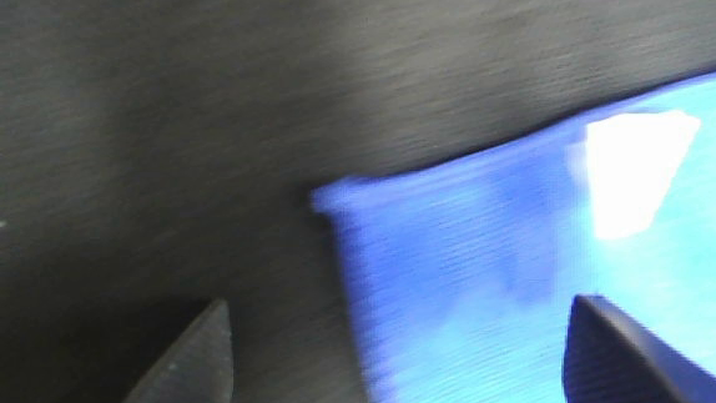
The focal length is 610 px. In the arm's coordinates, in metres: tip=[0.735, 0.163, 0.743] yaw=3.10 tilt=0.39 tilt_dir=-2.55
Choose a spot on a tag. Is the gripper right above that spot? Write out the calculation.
Tag: at (636, 170)
Spot straight below the gripper: (379, 322)
Offset right in the image ≈ 0.064 m
Offset up in the image ≈ 0.031 m
Image right, in the arm's axes = (cos(yaw), sin(yaw)) = (cos(3.10), sin(3.10)) = (-0.999, 0.042)
Image up, in the arm's axes = (-sin(yaw), cos(yaw)) = (-0.042, -0.999)
Move = offset right · image right + offset up · image up = 0.064 · (-0.999, 0.042) + 0.031 · (-0.042, -0.999) = (-0.065, -0.028) m
Goal = tip + move = (0.735, 0.163) + (-0.065, -0.028) = (0.670, 0.135) m
Distance to move = √((-0.065)² + (-0.028)²) = 0.071 m
Lined up (within 0.02 m)? 0.071 ≥ 0.02, so no
